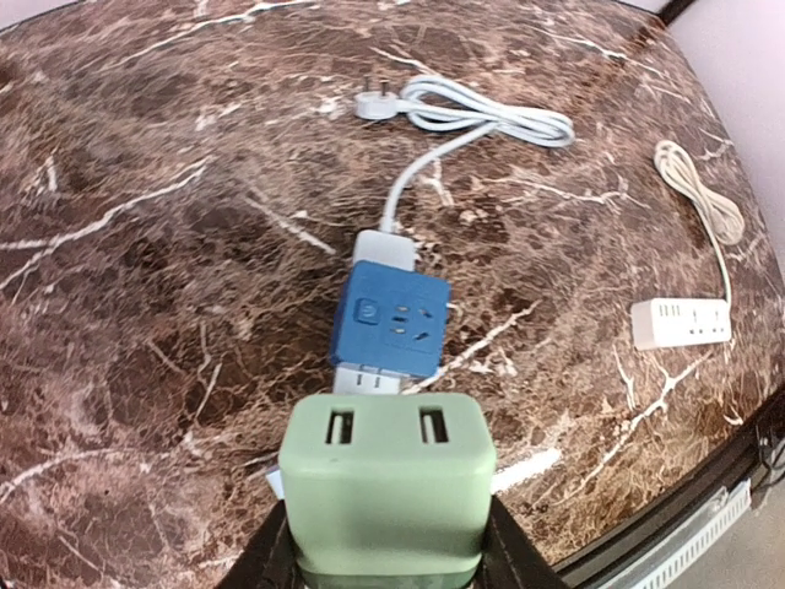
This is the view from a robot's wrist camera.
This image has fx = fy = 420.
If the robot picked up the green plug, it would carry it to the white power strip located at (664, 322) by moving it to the right in the frame.
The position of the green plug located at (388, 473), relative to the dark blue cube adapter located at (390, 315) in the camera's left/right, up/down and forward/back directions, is 4 millimeters to the left, 19 millimeters down and 169 millimeters back.
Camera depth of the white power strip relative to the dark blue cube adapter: farther.
